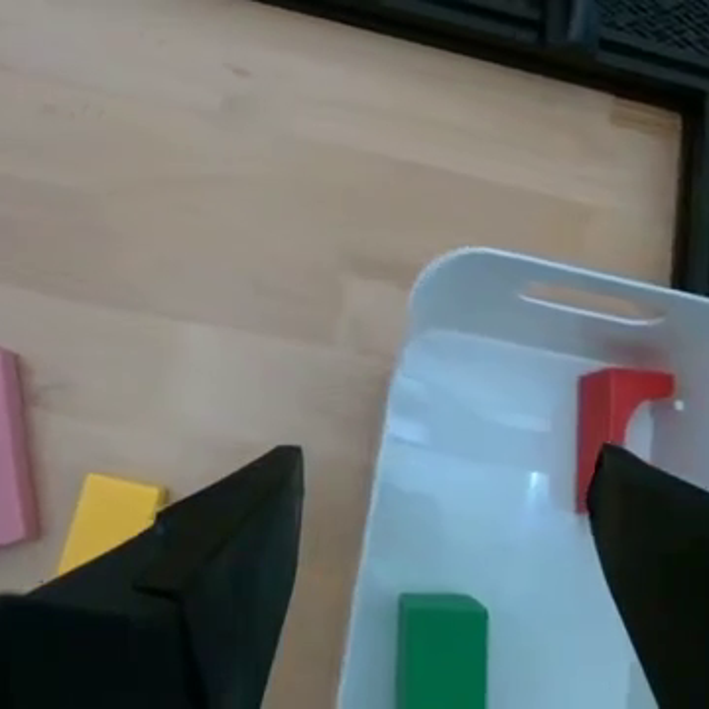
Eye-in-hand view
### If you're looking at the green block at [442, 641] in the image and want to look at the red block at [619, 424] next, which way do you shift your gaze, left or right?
right

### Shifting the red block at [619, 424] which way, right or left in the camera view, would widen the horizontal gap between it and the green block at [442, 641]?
right

